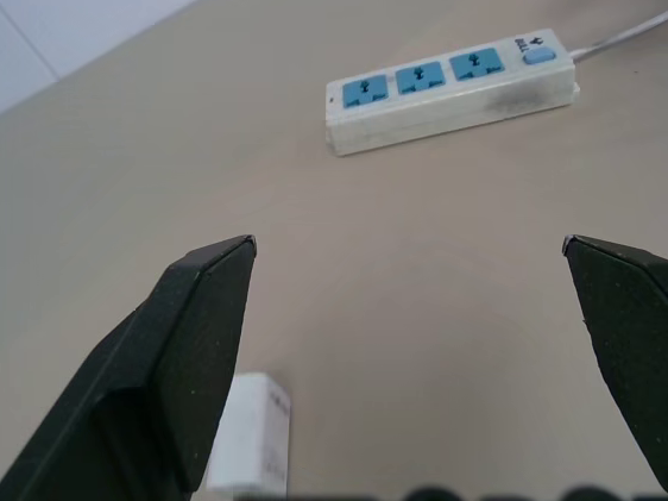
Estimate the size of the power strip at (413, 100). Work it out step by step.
True size ≈ 16.9 cm
Endpoints: (326, 121), (573, 63)
Size in pixels = √((573 − 326)² + (121 − 63)²) = 254 px
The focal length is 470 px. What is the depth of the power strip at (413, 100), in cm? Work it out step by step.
Depth = focal length × true size / size in pixels = 470 × 16.9 / 254 = 31.3 cm
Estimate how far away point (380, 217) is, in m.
0.301
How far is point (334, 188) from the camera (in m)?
0.331
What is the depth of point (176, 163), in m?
0.399
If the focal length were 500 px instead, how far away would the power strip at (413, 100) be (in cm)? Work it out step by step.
Depth = focal length × true size / size in pixels = 500 × 16.9 / 254 = 33.3 cm
